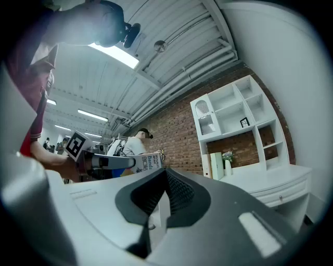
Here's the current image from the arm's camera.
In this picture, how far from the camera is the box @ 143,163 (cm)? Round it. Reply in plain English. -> The box @ 143,163 sits 18 centimeters from the camera.
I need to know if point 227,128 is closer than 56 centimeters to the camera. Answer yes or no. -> No.
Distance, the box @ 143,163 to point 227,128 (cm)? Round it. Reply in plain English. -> Between the box @ 143,163 and point 227,128, the distance is 124 centimeters.
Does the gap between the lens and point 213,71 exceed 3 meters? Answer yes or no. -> No.
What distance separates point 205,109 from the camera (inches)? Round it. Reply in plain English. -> Along the camera's viewing axis, point 205,109 is 41 inches out.
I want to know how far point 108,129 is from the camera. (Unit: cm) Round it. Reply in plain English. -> Point 108,129 is at a depth of 390 centimeters.
